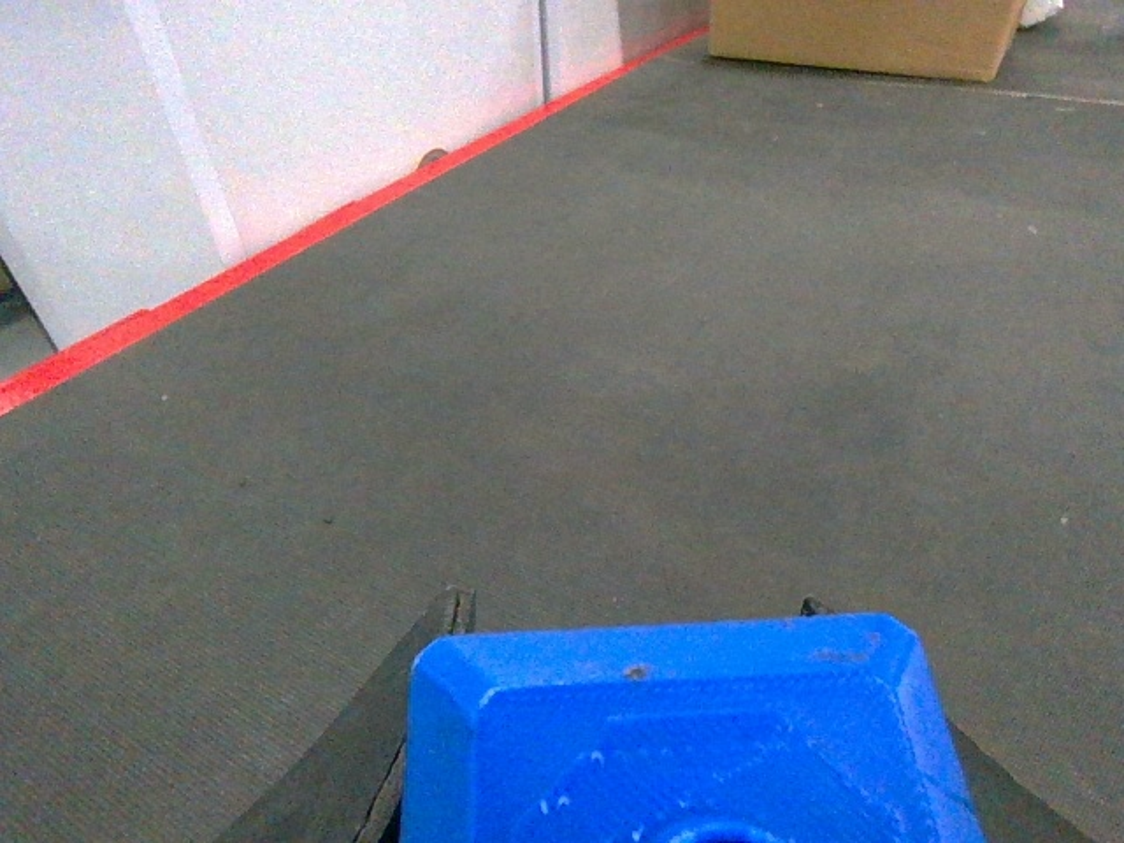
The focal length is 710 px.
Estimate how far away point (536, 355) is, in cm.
53.1
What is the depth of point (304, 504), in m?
0.412
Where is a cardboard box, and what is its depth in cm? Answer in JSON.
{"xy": [977, 43], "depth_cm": 102.8}
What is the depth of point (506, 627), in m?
0.328
